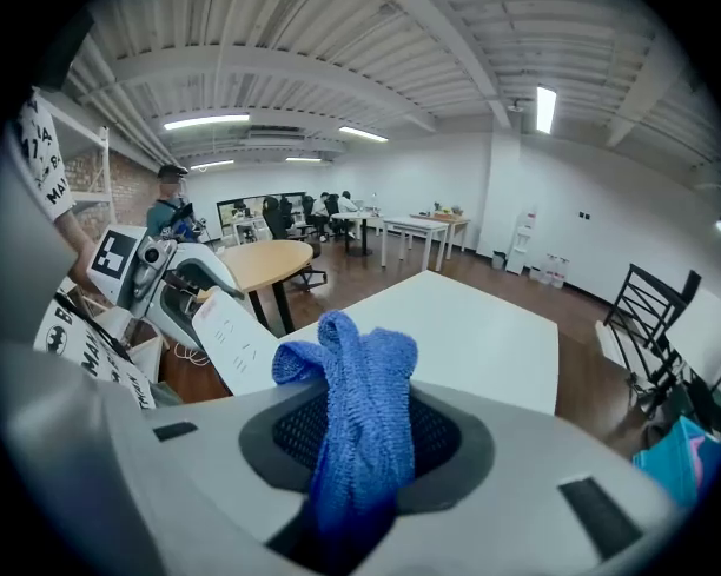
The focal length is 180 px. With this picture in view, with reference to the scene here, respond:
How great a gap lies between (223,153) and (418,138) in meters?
5.39

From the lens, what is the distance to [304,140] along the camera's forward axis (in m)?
3.97

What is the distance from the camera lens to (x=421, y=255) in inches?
138.08

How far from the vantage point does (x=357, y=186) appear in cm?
512.6

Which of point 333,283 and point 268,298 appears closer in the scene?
point 268,298

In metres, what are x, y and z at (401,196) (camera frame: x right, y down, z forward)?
(1.043, -2.389, 4.233)

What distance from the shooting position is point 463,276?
261.9cm

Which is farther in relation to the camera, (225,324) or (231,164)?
(231,164)

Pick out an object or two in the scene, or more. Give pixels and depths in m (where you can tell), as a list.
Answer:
- cloth (361, 425)
- strip (236, 338): 0.135 m

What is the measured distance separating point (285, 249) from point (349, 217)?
2.05 meters

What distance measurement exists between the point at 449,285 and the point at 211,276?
0.75 metres

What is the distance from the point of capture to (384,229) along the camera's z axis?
268.7 cm

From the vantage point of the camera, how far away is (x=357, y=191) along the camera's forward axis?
5179 millimetres

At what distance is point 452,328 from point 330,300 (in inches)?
70.69

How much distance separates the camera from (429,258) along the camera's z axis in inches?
127.02

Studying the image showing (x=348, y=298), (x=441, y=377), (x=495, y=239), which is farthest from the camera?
(x=495, y=239)

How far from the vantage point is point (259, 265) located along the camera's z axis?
98.5 centimetres

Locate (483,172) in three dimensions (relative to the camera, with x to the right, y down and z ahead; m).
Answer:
(2.444, -2.315, 2.724)
